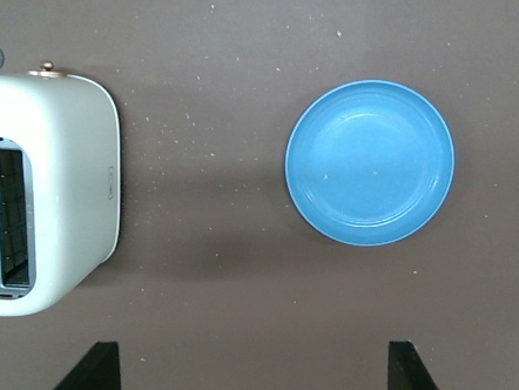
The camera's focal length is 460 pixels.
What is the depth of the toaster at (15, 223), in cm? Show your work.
Actual size ~ 22.0 cm
Opposite edges: (15, 74), (15, 315)
Size in the image = 315 - 74 = 241 px
Depth = focal length * actual size / size in the image = 460 * 22.0 / 241 = 42.0 cm
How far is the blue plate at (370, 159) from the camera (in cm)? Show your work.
Actual size ~ 20.0 cm
Opposite edges: (285, 162), (453, 162)
Size in the image = 453 - 285 = 168 px
Depth = focal length * actual size / size in the image = 460 * 20.0 / 168 = 54.8 cm
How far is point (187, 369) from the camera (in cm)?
61.3
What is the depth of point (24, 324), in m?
0.597
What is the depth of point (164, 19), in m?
0.522
